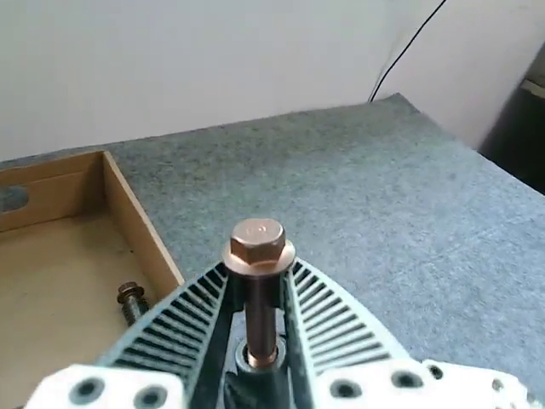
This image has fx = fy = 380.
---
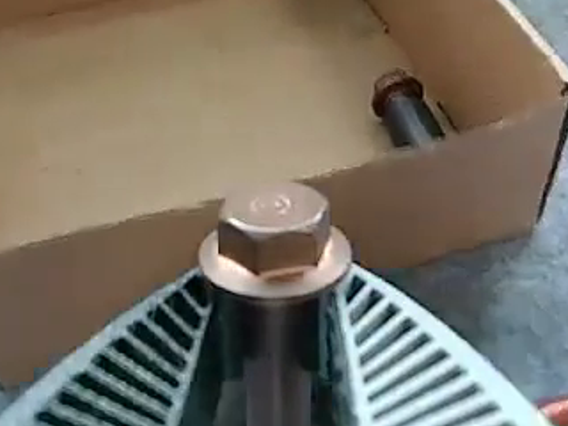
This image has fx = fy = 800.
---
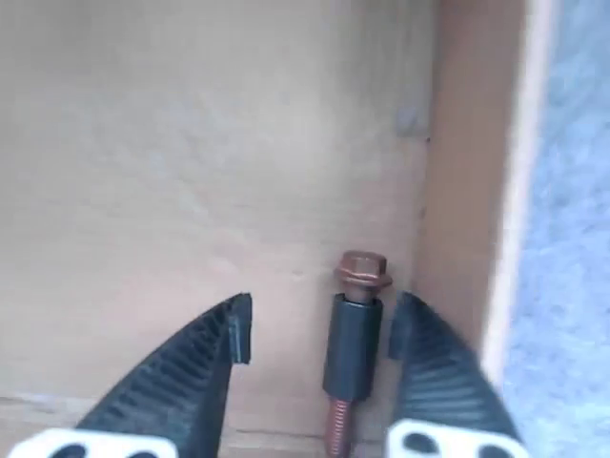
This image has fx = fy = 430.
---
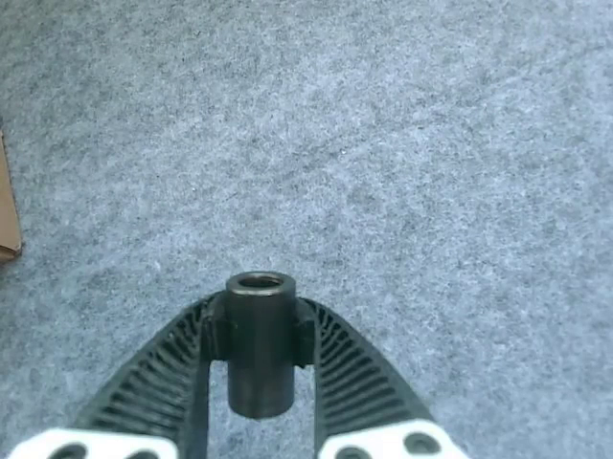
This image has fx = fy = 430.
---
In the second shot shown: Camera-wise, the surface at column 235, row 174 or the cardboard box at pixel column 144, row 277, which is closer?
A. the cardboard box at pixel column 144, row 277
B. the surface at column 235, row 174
A
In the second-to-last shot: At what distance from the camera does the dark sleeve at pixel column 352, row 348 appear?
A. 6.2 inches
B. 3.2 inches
A
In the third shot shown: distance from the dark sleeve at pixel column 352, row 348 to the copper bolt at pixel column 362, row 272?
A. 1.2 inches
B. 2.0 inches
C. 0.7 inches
A
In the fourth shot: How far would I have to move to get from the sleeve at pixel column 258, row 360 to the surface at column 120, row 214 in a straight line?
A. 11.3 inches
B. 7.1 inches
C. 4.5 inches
C
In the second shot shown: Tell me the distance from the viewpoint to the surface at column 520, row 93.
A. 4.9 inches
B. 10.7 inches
B
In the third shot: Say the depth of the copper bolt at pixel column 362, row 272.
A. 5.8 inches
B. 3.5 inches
A
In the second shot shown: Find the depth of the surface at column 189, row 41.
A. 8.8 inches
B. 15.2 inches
B
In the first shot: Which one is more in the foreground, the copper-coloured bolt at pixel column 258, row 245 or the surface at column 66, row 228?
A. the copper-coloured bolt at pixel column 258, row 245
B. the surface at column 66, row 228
A
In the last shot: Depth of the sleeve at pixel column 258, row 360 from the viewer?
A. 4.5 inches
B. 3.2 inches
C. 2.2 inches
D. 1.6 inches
A
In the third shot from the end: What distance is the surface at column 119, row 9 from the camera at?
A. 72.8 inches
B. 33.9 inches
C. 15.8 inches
C
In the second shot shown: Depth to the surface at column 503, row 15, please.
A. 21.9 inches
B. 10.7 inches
B
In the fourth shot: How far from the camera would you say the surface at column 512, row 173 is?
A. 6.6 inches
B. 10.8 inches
A
